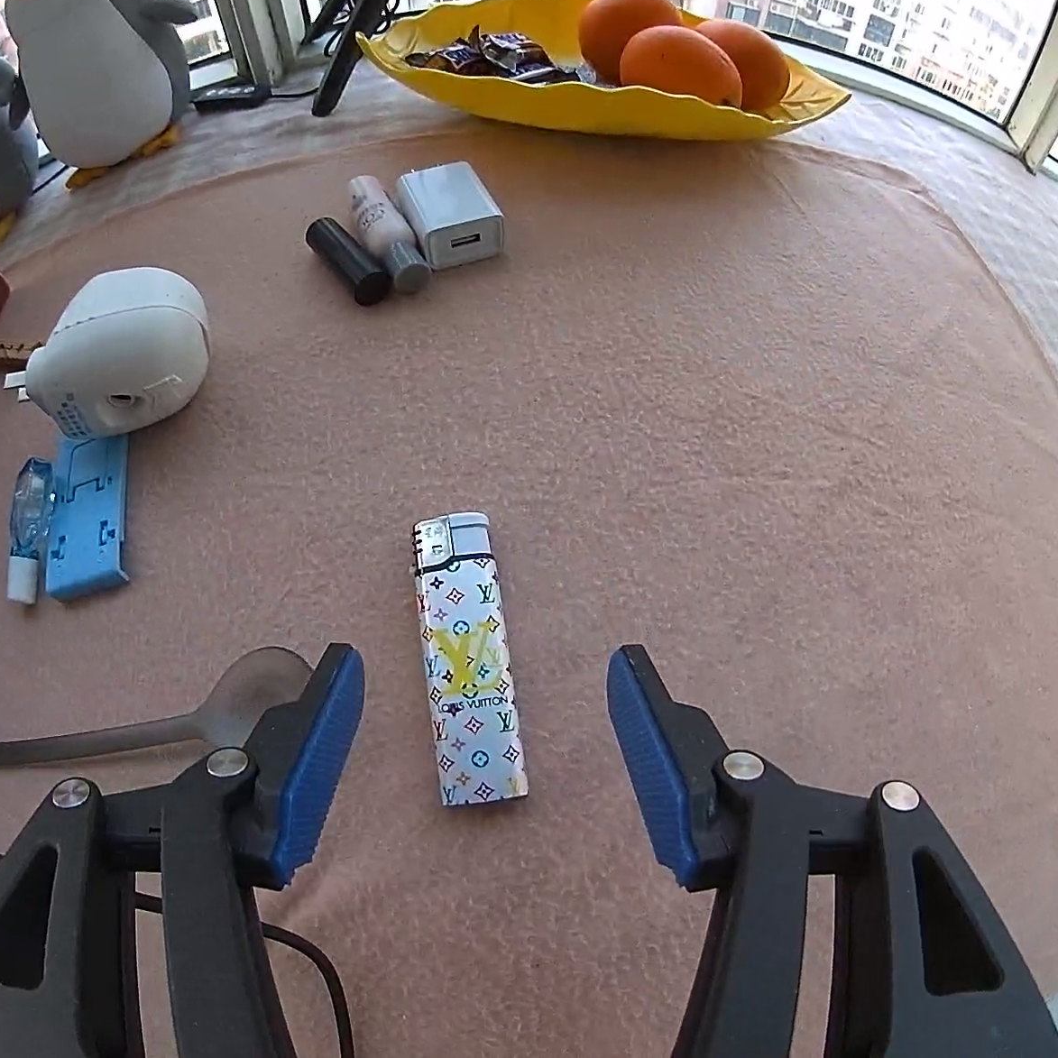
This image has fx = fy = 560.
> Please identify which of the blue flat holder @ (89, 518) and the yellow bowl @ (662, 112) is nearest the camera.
the blue flat holder
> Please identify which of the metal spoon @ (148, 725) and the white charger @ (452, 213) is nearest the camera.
the metal spoon
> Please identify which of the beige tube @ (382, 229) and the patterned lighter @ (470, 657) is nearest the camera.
the patterned lighter
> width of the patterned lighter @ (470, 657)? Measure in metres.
0.023 m
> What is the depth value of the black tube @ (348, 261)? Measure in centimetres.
20.0 cm
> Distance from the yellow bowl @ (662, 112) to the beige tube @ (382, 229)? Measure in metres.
0.146 m
